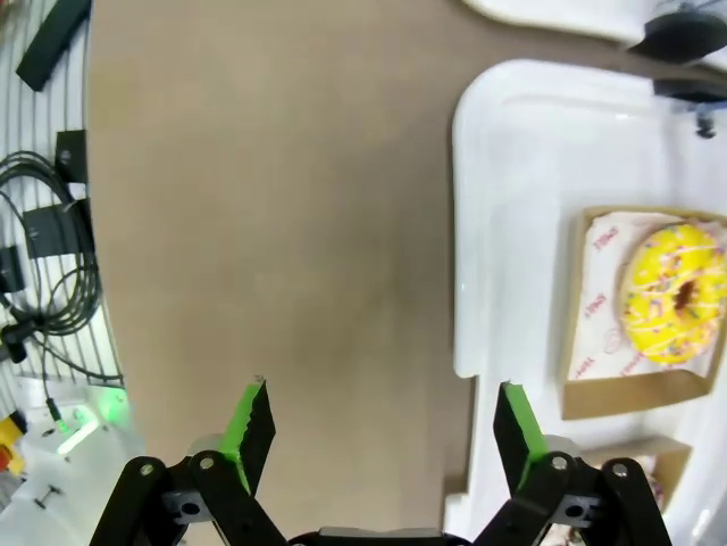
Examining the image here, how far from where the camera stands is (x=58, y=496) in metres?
0.32

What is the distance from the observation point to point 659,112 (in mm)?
197

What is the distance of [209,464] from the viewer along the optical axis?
0.09 metres

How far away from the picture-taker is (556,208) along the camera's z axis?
225 mm

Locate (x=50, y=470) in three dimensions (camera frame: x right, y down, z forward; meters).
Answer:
(-0.366, 0.218, 0.342)

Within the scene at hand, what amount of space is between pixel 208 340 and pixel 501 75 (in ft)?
0.80

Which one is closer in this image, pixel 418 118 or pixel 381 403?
pixel 418 118

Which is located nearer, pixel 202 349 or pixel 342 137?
pixel 342 137

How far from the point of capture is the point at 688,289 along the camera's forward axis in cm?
21.4

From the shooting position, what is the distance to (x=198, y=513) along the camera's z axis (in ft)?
0.29

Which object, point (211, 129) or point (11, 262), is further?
point (11, 262)

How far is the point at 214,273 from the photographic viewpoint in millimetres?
251

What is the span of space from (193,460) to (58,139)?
45.1cm

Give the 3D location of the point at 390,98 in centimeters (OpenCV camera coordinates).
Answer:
(1.5, -10.6, 22.1)

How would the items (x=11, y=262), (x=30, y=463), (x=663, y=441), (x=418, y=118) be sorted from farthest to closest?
(x=11, y=262)
(x=30, y=463)
(x=663, y=441)
(x=418, y=118)

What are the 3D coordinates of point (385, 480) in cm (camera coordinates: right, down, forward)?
(1.6, 14.8, 28.5)

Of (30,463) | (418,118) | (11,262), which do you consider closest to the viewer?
(418,118)

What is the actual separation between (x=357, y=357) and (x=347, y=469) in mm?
93

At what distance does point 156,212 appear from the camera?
24.3cm

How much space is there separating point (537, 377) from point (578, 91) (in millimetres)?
180

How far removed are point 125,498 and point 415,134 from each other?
219 millimetres

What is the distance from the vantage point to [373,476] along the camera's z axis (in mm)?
285

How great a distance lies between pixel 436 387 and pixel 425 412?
21 mm
